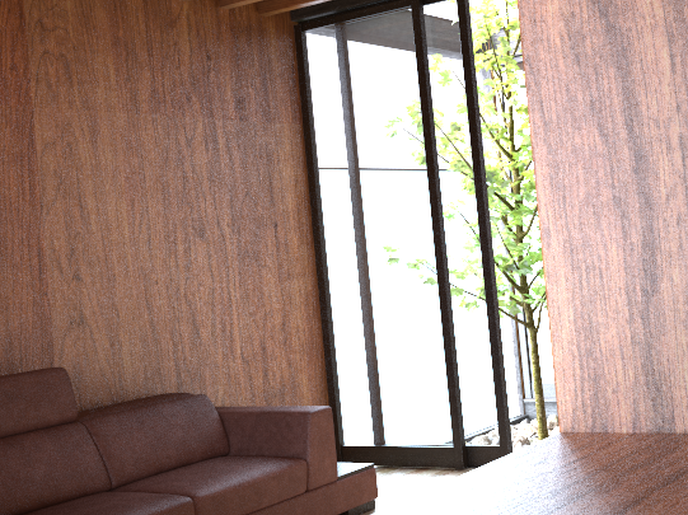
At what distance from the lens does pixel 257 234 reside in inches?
215

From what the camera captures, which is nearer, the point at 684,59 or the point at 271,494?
the point at 684,59

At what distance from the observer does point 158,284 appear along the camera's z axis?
4.94 metres

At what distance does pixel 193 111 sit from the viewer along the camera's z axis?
5.18 metres

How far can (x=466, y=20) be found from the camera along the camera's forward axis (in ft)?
17.2

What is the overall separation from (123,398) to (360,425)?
1.42 m

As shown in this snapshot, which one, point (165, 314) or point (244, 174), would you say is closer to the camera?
point (165, 314)

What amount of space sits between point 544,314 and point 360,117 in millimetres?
2397

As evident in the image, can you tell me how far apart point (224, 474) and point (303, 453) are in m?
0.39

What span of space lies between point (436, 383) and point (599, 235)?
4.68 m

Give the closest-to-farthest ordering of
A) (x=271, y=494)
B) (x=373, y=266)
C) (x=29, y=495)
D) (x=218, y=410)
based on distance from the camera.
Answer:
(x=29, y=495)
(x=271, y=494)
(x=218, y=410)
(x=373, y=266)

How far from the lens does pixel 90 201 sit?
15.3 ft

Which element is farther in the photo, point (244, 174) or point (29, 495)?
point (244, 174)

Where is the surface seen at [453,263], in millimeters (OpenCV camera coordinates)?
(525, 30, 5392)

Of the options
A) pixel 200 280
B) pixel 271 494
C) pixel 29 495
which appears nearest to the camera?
pixel 29 495

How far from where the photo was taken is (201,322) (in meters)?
5.12

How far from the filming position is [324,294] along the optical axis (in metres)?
5.79

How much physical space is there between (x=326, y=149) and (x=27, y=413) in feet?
7.40

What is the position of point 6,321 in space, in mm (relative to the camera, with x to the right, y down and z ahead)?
(-1250, 234, 4316)

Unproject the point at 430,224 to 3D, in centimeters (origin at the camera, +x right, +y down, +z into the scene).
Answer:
(42, -16, 540)

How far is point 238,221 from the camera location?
5.37m

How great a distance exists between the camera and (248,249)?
541 centimetres

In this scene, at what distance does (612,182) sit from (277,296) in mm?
4793
